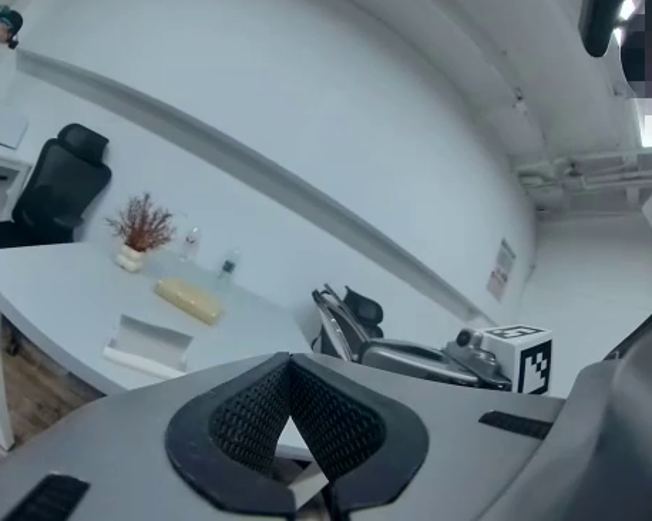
Give me the range from the camera to the case at (150, 346).
325 mm
Give me the range from the camera to the spot at (367, 289).
1557 mm
Give me the range from the camera to the spot at (355, 281).
1508 mm
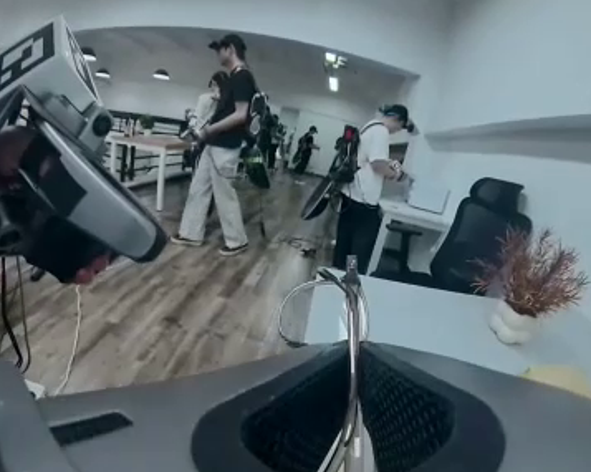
Give me the range from the camera to the spot at (201, 58).
3936 mm
Give me the range from the camera to the spot at (163, 98).
4265 mm
Give me the range from the camera to the spot at (418, 128).
2344 mm
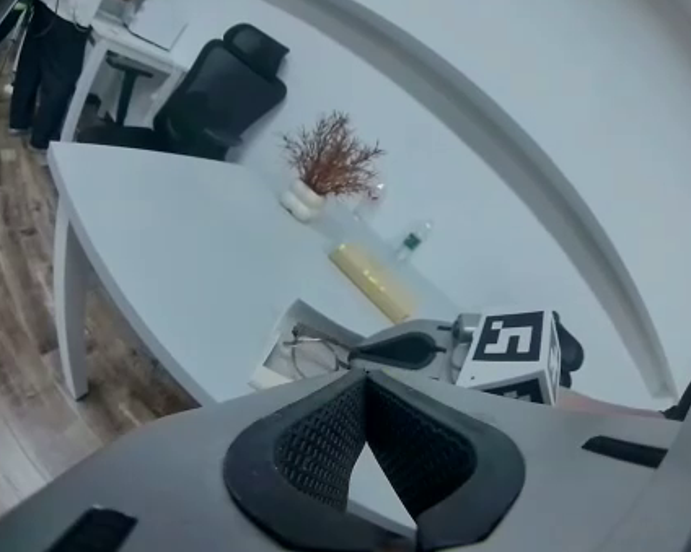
Give me the range from the camera to the case at (276, 350).
246 mm
Give me the range from the camera to the spot at (176, 88).
870 mm
Give me the range from the camera to the spot at (168, 259).
244 mm
